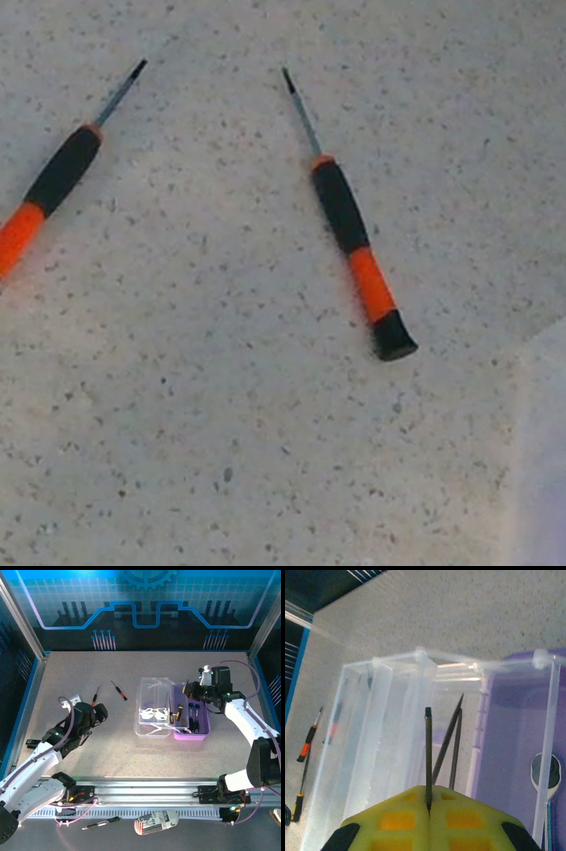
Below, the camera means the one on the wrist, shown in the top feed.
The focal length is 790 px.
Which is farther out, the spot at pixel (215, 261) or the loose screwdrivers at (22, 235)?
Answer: The spot at pixel (215, 261).
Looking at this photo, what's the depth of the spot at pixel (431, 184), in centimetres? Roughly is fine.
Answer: 40 centimetres.
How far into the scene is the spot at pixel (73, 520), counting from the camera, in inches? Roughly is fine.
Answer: 10 inches.
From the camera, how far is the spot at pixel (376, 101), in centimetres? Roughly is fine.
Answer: 41 centimetres.
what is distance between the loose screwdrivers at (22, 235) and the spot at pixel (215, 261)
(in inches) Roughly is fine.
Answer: 3 inches.
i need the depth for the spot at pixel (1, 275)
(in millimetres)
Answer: 260 millimetres.
